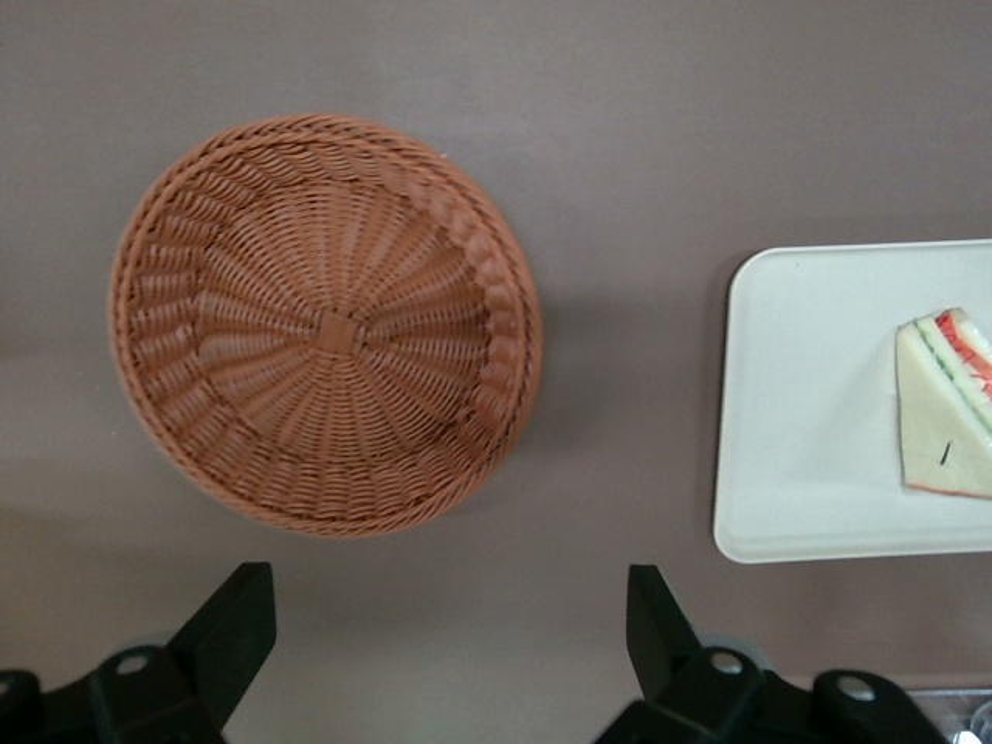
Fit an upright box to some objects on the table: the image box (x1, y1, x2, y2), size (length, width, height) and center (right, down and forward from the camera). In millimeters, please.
1. brown wicker basket: [110, 115, 541, 536], [281, 279, 60], [-114, -25, 432] mm

